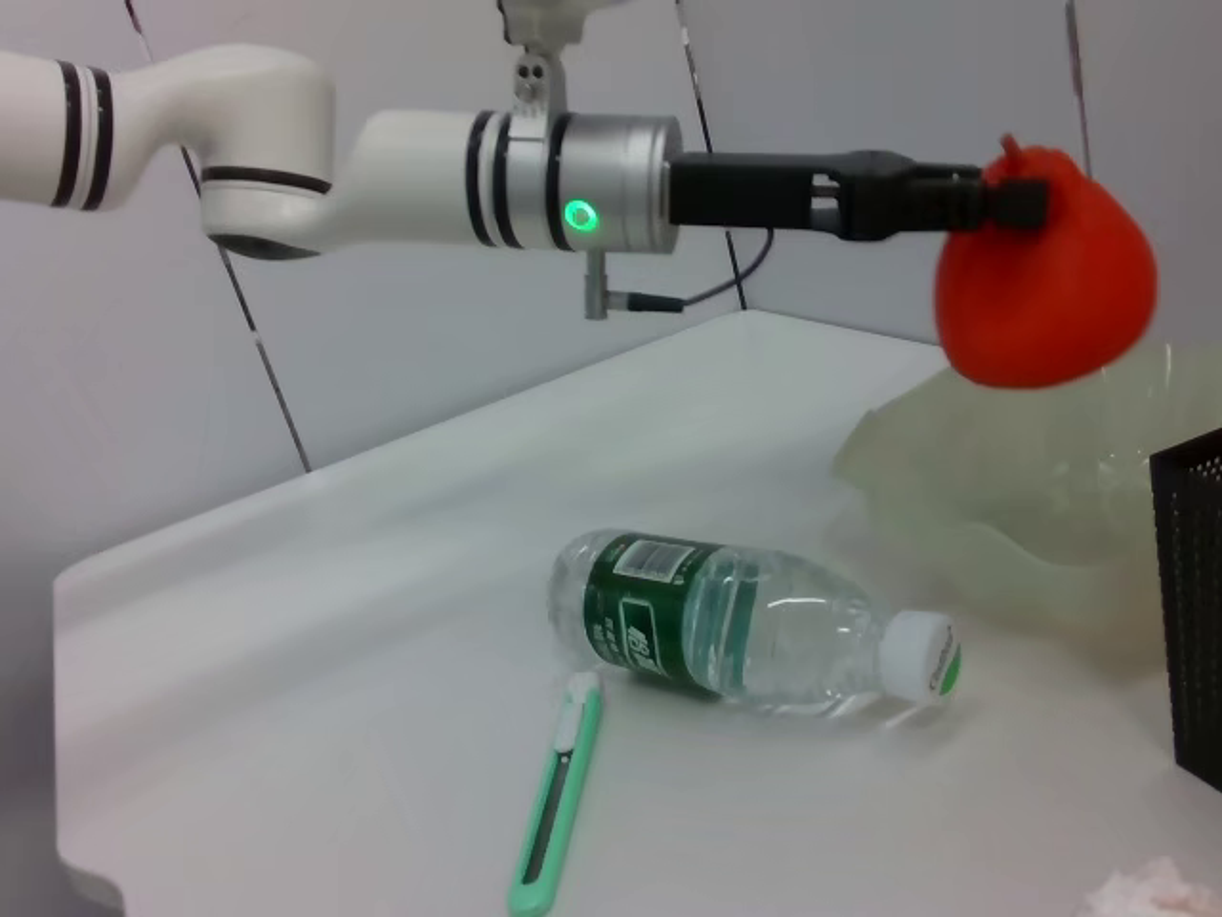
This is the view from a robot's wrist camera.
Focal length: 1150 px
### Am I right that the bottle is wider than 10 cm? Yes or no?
no

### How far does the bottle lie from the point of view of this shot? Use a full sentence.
The bottle appears at a camera distance of 44.2 cm.

